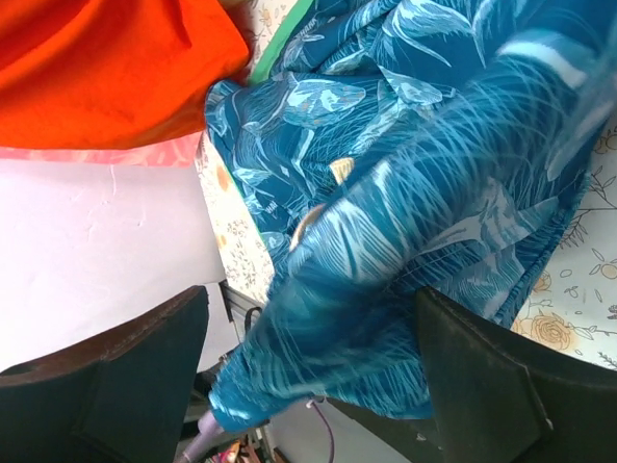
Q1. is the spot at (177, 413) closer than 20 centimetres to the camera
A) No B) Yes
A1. B

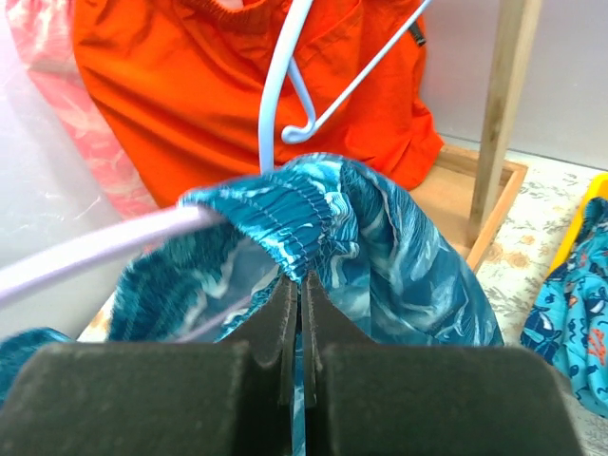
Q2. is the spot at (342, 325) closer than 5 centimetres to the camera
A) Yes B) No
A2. B

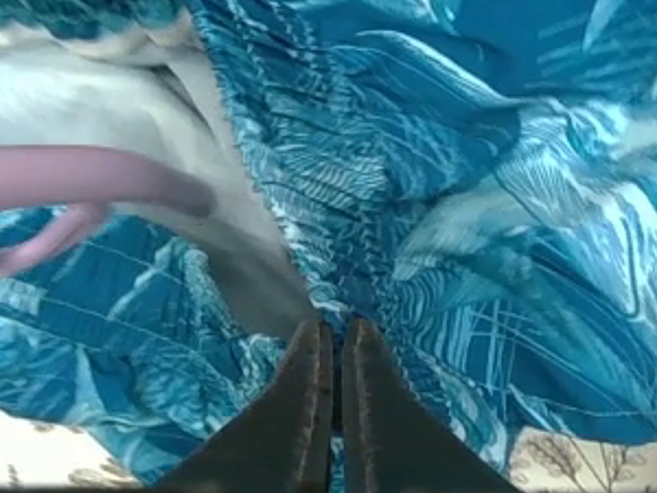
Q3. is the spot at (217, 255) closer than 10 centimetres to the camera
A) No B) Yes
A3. A

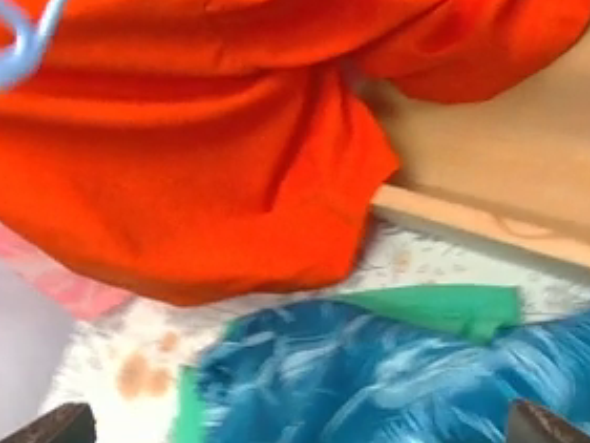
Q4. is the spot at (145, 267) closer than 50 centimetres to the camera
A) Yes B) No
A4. B

